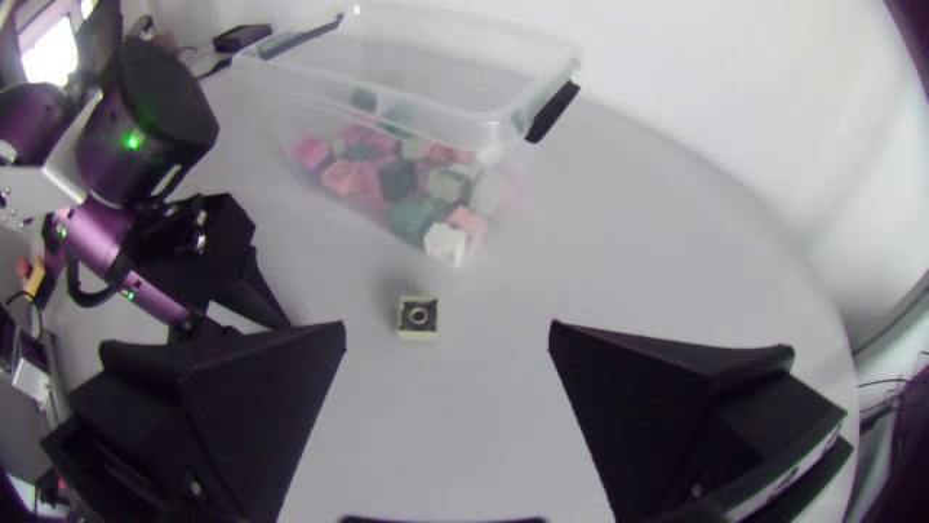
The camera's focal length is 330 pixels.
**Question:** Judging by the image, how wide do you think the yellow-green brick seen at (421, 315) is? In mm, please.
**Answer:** I'd estimate 33 millimeters.

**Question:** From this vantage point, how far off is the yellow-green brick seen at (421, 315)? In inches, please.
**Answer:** Looks like 10.2 inches.

